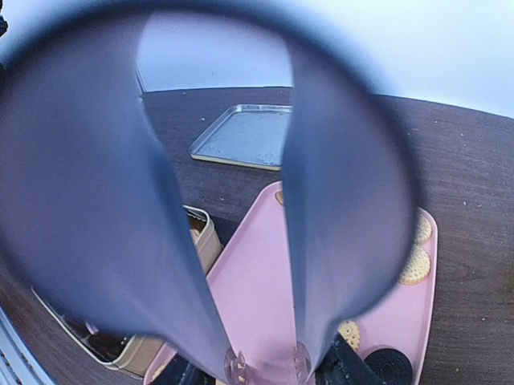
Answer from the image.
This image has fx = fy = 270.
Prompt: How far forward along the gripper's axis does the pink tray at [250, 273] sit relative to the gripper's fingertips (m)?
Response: 0.155 m

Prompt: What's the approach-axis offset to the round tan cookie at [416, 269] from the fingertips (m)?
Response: 0.119 m

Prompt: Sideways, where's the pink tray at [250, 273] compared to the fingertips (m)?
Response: 0.013 m left

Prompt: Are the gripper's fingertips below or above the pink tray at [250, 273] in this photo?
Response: below

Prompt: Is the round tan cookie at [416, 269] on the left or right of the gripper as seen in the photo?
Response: right

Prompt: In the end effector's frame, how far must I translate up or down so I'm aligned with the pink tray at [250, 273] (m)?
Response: 0.102 m down

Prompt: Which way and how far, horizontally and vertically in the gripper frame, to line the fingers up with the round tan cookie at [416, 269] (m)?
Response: 0.151 m right, 0.077 m down

